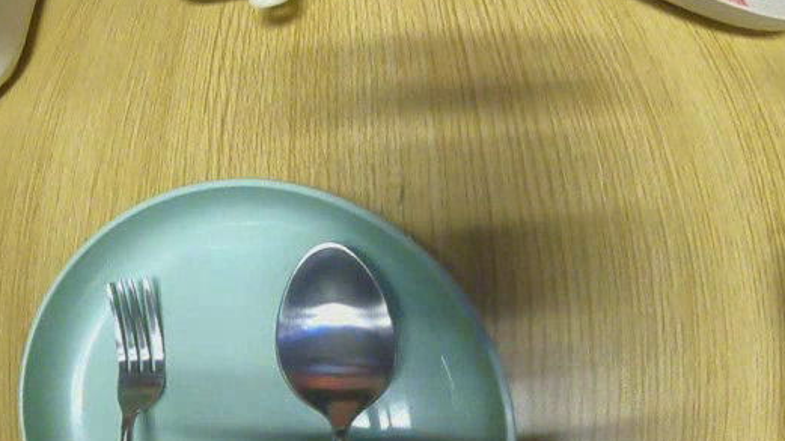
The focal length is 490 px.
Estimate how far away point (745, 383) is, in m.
0.16
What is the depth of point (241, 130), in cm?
23.6
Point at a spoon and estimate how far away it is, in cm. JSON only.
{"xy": [335, 315], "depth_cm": 17.1}
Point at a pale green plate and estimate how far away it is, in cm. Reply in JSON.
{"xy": [220, 237], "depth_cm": 20.8}
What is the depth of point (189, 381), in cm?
20.4
